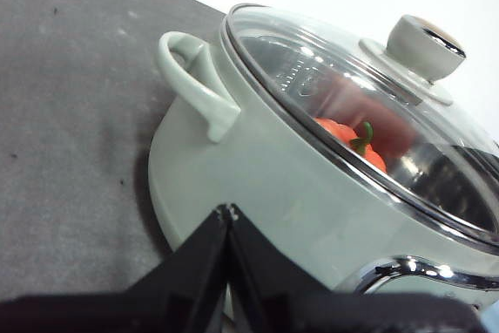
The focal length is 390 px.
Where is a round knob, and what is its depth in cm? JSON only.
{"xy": [422, 47], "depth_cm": 23.1}
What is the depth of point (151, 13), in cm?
58.3
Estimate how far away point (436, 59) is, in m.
0.23
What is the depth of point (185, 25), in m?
0.61
